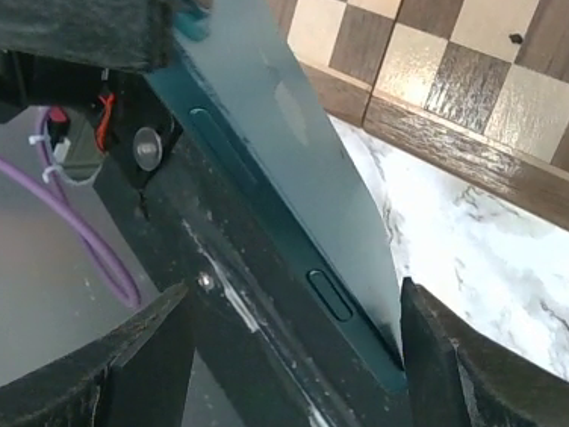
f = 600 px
> Compute the depth of the surface at x=170, y=223 in camera coordinates.
422 millimetres
> Estimate the true distance between the surface at x=41, y=380 and the surface at x=385, y=397.
263 millimetres
> Please tell me the depth of the surface at x=568, y=111 as seen from the camera.
220 millimetres
> Where along the depth axis is the surface at x=41, y=380, counting from the camera?
89 millimetres
